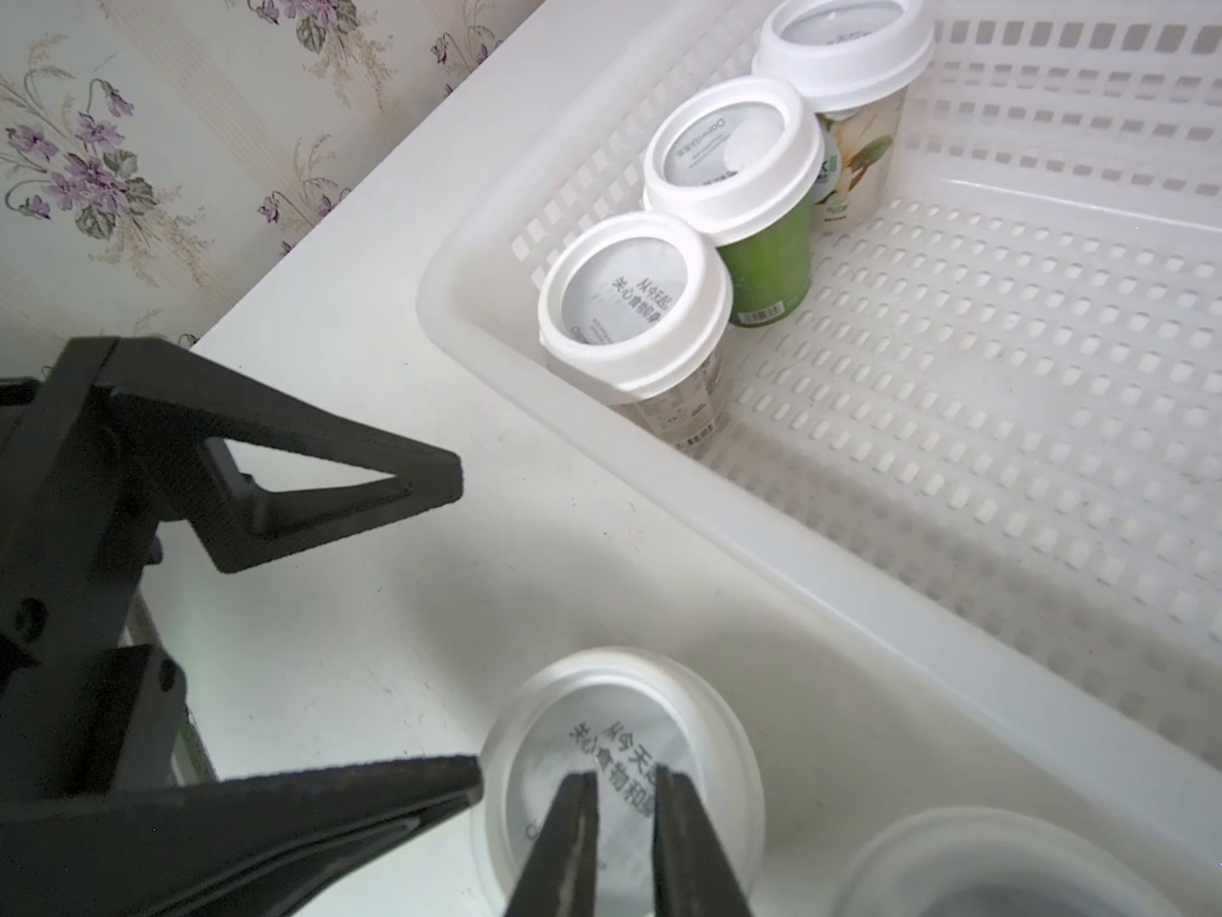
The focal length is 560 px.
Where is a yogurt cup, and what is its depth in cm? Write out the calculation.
Pixel: (845, 39)
Edges: (752, 64), (900, 114)
Size in the image = sqrt((900 - 752)^2 + (114 - 64)^2) = 156 px
Actual size ≈ 6.7 cm
Depth = focal length * actual size / size in the image = 560 * 6.7 / 156 = 24.1 cm
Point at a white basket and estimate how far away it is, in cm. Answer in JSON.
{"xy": [1074, 406], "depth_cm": 21.3}
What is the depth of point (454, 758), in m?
0.115
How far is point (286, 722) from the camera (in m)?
0.272
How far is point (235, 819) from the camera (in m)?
0.089
